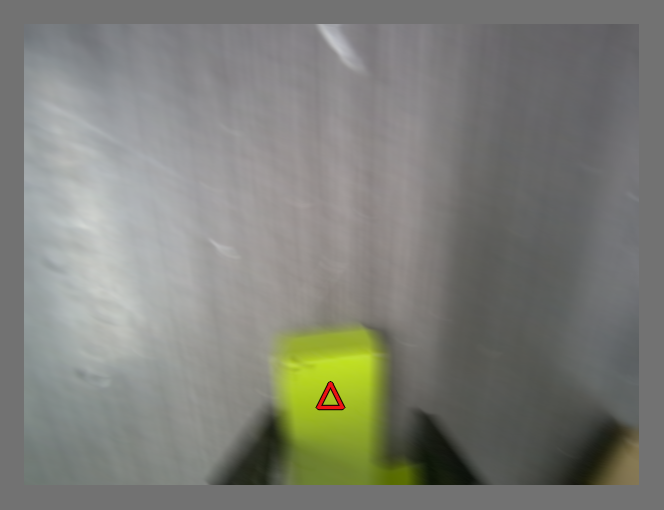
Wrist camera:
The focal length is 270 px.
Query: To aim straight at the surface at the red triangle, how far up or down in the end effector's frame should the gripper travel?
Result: Jog 2.5 cm up.
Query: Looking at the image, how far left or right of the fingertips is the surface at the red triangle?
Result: Probably 0.7 cm to the left.
